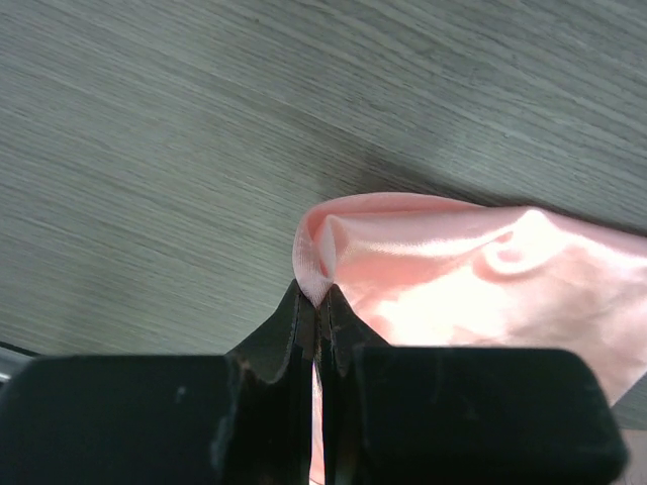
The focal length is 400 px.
Q1. What's the extra depth of the spot at pixel <233, 250> beyond the spot at pixel <297, 97>? Answer in a sentence.
A1. The camera's distance to the spot at pixel <233, 250> is greater than its distance to the spot at pixel <297, 97> by 4.6cm.

Q2. If I'm looking through this camera, how far away is the spot at pixel <509, 32>? Answer in a sentence.
A2. The estimated depth of the spot at pixel <509, 32> from the camera is 14.4cm.

Q3. Looking at this photo, what's the depth of the spot at pixel <485, 142>? Answer in a sentence.
A3. Seen from the camera, the spot at pixel <485, 142> lies at a depth of 16.7cm.

Q4. Give me the range from the camera to the spot at pixel <129, 185>. Answer in a sentence.
A4. The camera is separated from the spot at pixel <129, 185> by 19.4cm.

